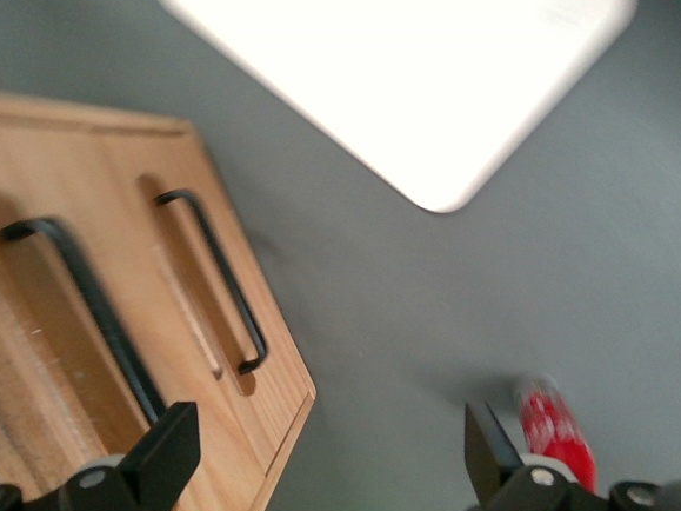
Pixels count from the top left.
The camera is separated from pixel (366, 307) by 20.1 in.
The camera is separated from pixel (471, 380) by 20.0 in.
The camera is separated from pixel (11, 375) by 8.6 in.
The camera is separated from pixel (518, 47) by 16.4 in.
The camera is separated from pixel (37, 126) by 11.4 in.
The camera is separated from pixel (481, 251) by 18.5 in.
